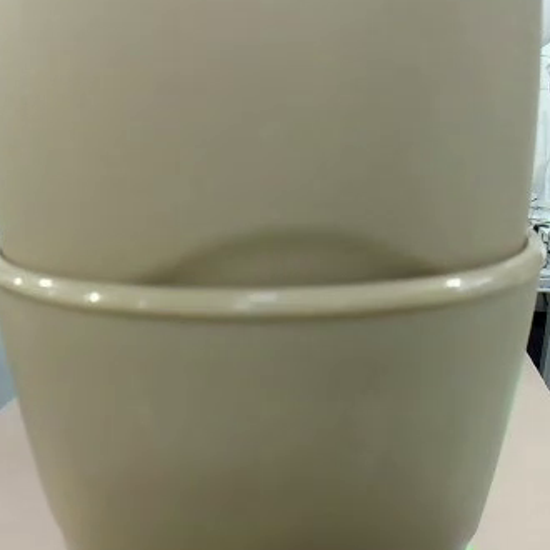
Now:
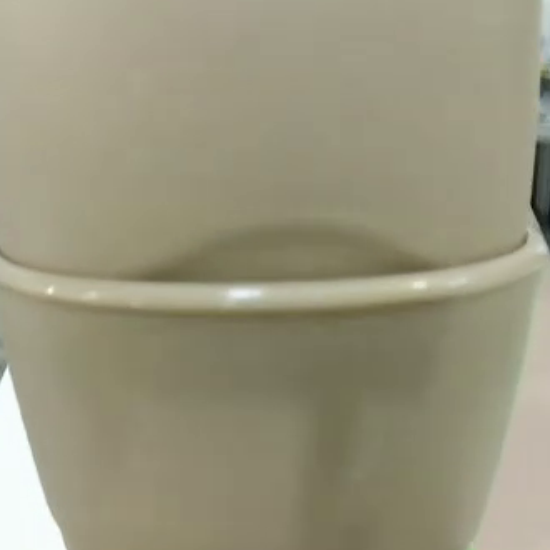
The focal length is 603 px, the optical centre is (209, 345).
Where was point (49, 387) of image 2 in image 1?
on the gripper
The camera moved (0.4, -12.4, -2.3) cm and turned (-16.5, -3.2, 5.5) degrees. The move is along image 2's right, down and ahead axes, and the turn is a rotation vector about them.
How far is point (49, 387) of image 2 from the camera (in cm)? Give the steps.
Match in image 1: it moves with the camera, so can't triangulate
Depth ≈ 6.9 cm
